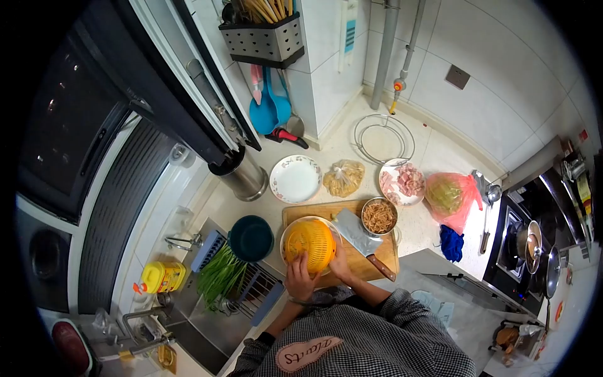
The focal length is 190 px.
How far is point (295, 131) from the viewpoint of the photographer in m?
1.189

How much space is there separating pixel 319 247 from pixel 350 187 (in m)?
0.283

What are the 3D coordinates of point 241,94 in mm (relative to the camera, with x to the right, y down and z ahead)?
(-278, -413, 651)

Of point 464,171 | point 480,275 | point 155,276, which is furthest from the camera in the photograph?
point 464,171

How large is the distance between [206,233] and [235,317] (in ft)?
1.502

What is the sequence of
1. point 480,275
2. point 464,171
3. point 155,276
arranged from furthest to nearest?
1. point 464,171
2. point 480,275
3. point 155,276

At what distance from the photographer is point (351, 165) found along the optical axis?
71.7cm

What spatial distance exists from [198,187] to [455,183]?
0.984m

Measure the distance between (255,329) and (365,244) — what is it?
51.9 cm

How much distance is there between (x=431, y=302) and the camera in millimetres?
1214

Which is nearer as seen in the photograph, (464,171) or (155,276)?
(155,276)

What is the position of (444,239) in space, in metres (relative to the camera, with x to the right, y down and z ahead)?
(0.510, 0.157, 0.603)

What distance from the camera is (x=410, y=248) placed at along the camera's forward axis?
632mm

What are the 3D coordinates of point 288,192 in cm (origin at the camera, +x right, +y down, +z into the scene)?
(-9.0, -2.4, 72.7)

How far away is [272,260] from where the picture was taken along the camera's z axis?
67.0cm

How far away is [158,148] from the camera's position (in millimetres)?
562

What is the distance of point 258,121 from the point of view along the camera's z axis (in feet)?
2.119

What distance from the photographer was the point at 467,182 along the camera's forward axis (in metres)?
0.526

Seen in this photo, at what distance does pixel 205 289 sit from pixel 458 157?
132.4cm

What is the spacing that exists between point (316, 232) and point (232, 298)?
19.34 inches

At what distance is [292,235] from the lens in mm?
578
